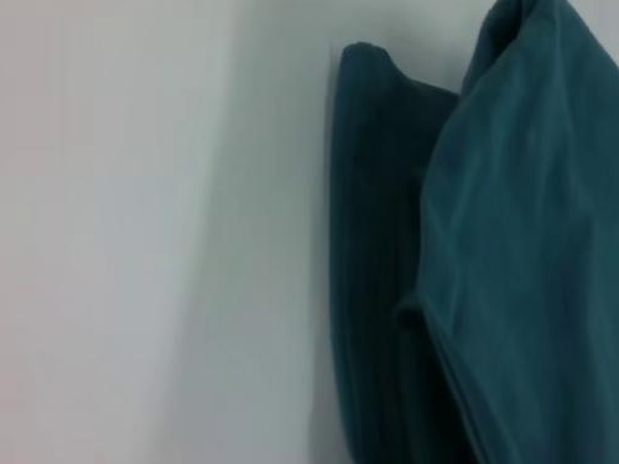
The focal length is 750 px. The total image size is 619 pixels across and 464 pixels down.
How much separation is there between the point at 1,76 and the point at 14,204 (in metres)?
0.039

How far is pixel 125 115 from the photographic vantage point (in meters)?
0.229

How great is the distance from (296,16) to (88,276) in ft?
0.415

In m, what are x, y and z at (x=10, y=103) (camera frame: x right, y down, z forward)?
(-0.083, -0.036, 0.214)

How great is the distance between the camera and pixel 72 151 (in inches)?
8.54

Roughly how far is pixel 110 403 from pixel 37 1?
122 millimetres

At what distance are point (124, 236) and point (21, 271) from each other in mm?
29

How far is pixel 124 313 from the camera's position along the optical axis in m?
0.206

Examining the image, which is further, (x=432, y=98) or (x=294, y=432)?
(x=432, y=98)

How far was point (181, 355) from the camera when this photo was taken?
209mm

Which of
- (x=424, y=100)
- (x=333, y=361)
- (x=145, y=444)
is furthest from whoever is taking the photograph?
(x=424, y=100)

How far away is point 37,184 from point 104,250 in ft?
0.082

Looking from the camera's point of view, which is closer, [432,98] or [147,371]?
[147,371]

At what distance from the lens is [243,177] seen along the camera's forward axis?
24.0 centimetres

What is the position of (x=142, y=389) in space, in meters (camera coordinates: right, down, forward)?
(-0.044, 0.042, 0.200)

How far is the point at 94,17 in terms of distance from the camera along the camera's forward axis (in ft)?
0.777

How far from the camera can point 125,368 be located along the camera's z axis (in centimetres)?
20.0

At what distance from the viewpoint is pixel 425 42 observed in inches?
11.91

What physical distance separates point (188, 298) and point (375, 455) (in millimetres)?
72

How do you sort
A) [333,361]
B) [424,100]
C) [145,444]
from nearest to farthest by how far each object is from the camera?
[145,444]
[333,361]
[424,100]

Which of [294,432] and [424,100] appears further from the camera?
[424,100]

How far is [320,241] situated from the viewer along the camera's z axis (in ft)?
0.801

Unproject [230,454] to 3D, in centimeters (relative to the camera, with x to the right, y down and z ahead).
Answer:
(-2.1, 6.0, 20.4)
